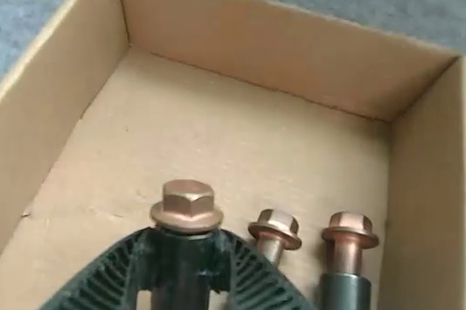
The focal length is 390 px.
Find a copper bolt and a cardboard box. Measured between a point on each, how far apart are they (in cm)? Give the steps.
Copper bolt: at (188, 205), depth ~ 10.5 cm
Cardboard box: at (18, 173), depth ~ 14.7 cm
Difference across the image ~ 6.5 cm
Depth difference = 14.7 - 10.5 = 4.2 cm
Total distance = sqrt(difference across the image**2 + depth difference**2) = sqrt(6.5**2 + 4.2**2) = 7.7 cm
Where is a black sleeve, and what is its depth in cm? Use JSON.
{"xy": [179, 289], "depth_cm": 10.9}
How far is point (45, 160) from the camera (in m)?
0.163
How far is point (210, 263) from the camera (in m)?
0.112
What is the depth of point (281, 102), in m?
0.195
